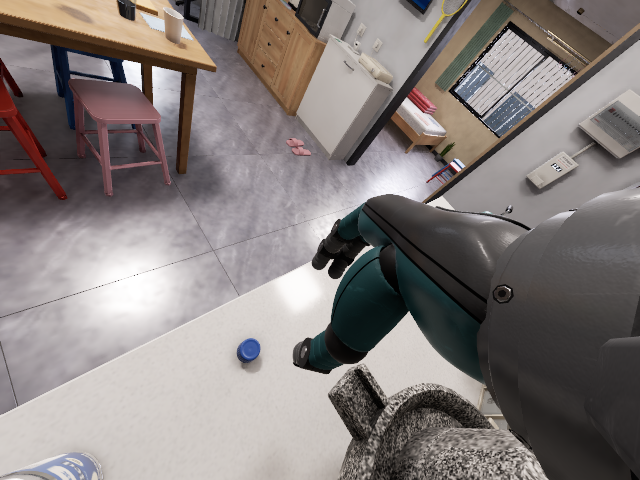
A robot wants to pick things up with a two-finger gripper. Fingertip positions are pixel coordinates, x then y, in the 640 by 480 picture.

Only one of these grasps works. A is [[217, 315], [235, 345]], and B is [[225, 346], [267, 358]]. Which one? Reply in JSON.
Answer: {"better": "B", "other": "finger_hits_object"}

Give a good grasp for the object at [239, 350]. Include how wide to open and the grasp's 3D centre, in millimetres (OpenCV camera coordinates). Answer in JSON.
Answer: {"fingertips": [[238, 336], [256, 367]], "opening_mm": 52, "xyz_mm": [-109, 167, 338]}

